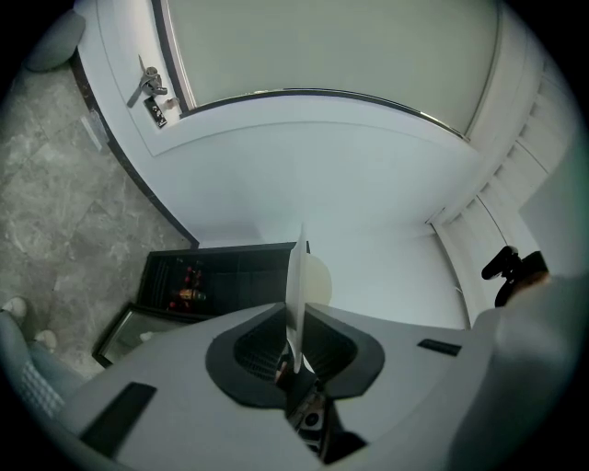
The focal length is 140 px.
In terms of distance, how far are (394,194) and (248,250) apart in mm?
1075

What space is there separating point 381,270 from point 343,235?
1.487 feet

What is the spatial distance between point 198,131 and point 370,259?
1.430 m

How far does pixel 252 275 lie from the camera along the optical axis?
0.877 m

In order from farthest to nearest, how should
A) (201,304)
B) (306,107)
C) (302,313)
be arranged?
(201,304) > (306,107) > (302,313)

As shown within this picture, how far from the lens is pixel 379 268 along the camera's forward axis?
1.078m

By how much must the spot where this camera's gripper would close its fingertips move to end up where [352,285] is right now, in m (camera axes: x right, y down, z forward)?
(0.447, 0.344, 0.900)

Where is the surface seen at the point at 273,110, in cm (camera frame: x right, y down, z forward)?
(-8.5, -50.2, 44.8)

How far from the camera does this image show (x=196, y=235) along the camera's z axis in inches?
41.17

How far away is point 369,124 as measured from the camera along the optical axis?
1.669ft

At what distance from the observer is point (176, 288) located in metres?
0.663

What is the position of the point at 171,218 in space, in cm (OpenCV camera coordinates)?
(-91.5, -12.4, 83.1)

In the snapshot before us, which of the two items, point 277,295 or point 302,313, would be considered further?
point 277,295

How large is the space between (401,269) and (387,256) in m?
0.187

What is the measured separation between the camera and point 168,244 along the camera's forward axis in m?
0.842

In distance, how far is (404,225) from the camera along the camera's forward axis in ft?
4.165

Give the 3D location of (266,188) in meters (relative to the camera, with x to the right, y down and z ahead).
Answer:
(-0.165, -0.272, 0.771)

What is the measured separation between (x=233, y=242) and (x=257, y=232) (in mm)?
251

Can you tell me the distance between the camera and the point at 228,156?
0.585 m

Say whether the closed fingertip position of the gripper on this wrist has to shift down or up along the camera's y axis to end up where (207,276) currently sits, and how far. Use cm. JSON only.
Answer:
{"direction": "down", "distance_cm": 22.9}

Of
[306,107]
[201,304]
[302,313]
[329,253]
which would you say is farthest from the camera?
[329,253]

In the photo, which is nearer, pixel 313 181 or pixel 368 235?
pixel 313 181

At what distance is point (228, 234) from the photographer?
1.079 m

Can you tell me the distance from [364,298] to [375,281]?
0.174 metres

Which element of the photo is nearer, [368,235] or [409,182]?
[409,182]

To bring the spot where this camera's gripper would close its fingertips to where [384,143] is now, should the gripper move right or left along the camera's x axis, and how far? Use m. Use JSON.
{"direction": "right", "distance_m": 0.466}

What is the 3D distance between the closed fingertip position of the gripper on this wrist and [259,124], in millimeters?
662
